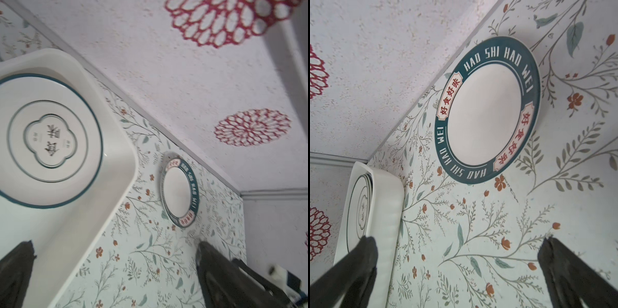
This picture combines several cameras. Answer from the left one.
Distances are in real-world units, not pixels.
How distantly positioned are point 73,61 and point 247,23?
0.968 feet

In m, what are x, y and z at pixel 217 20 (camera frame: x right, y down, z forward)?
(0.101, -0.212, 0.322)

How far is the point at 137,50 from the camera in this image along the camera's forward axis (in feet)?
1.205

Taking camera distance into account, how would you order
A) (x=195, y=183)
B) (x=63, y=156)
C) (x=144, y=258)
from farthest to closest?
1. (x=195, y=183)
2. (x=144, y=258)
3. (x=63, y=156)

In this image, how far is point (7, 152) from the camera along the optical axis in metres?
0.182

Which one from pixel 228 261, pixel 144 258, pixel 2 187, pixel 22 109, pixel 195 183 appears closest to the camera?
pixel 228 261

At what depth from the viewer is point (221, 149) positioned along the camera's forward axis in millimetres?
677

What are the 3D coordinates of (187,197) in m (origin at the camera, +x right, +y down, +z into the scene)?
(0.092, 0.123, 0.552)

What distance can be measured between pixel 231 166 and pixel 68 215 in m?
0.666

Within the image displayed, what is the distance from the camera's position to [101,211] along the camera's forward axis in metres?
0.273

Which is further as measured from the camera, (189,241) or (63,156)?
(189,241)

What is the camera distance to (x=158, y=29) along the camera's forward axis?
334 millimetres

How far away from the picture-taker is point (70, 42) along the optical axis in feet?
1.146

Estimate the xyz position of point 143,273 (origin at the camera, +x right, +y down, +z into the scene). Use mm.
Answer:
(-26, 243, 379)

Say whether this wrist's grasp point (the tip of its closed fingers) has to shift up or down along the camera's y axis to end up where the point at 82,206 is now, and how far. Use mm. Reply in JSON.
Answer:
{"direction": "down", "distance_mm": 38}

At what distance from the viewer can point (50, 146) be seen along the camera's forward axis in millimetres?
230

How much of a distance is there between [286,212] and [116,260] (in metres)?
0.801

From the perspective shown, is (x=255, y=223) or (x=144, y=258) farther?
(x=255, y=223)

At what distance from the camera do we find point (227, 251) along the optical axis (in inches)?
27.18

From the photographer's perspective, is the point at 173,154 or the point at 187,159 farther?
the point at 187,159

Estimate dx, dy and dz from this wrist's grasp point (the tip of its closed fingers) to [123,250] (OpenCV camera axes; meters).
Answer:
(-0.042, 0.136, 0.256)

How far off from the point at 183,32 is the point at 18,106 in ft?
1.020

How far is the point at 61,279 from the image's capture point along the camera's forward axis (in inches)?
7.61

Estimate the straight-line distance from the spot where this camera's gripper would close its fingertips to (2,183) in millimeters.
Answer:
169

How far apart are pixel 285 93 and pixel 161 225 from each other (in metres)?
0.392

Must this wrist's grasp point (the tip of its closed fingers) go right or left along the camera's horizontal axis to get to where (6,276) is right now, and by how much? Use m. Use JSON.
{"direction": "left", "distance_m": 0.037}

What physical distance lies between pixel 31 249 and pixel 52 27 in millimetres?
412
